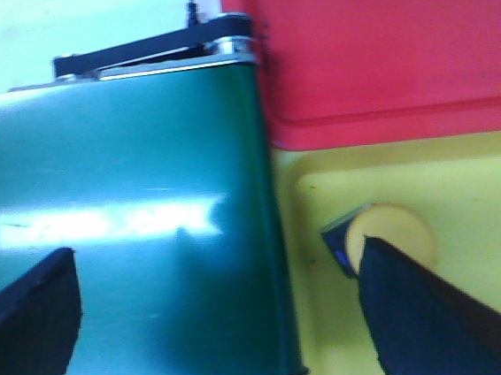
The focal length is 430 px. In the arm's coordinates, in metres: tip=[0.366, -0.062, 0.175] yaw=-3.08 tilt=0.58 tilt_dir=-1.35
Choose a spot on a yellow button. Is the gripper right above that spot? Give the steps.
Yellow button: at (387, 230)
Going straight down, the gripper lands at: (241, 265)
Gap right in the picture ≈ 0.065 m
Gap up in the picture ≈ 0.014 m
Picture right, in the arm's axes = (cos(yaw), sin(yaw)) = (cos(-3.08), sin(-3.08)) = (-0.998, -0.062)
Picture up, in the arm's axes = (-sin(yaw), cos(yaw)) = (0.062, -0.998)
Move = gap right × picture right + gap up × picture up = 0.065 × (-0.998, -0.062) + 0.014 × (0.062, -0.998) = (-0.064, -0.018) m
New position = tip + move = (0.366, -0.062) + (-0.064, -0.018) = (0.302, -0.080) m
Length of the move = √((-0.064)² + (-0.018)²) = 0.066 m
Lined up (within 0.02 m)? 0.066 ≥ 0.02, so no
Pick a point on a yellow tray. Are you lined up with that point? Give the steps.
Yellow tray: at (377, 173)
Going straight down, the gripper lands at: (241, 265)
Gap right in the picture ≈ 0.081 m
Gap up in the picture ≈ 0.051 m
Picture right, in the arm's axes = (cos(yaw), sin(yaw)) = (cos(-3.08), sin(-3.08)) = (-0.998, -0.062)
Picture up, in the arm's axes = (-sin(yaw), cos(yaw)) = (0.062, -0.998)
Move = gap right × picture right + gap up × picture up = 0.081 × (-0.998, -0.062) + 0.051 × (0.062, -0.998) = (-0.078, -0.056) m
New position = tip + move = (0.366, -0.062) + (-0.078, -0.056) = (0.288, -0.118) m
Length of the move = √((-0.078)² + (-0.056)²) = 0.096 m
Lined up (within 0.02 m)? 0.096 ≥ 0.02, so no
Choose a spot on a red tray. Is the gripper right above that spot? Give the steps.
Red tray: at (359, 34)
Going straight down, the gripper lands at: (241, 265)
Gap right in the picture ≈ 0.079 m
Gap up in the picture ≈ 0.140 m
Picture right, in the arm's axes = (cos(yaw), sin(yaw)) = (cos(-3.08), sin(-3.08)) = (-0.998, -0.062)
Picture up, in the arm's axes = (-sin(yaw), cos(yaw)) = (0.062, -0.998)
Move = gap right × picture right + gap up × picture up = 0.079 × (-0.998, -0.062) + 0.140 × (0.062, -0.998) = (-0.070, -0.145) m
New position = tip + move = (0.366, -0.062) + (-0.070, -0.145) = (0.296, -0.207) m
Length of the move = √((-0.070)² + (-0.145)²) = 0.161 m
Lined up (within 0.02 m)? 0.161 ≥ 0.02, so no
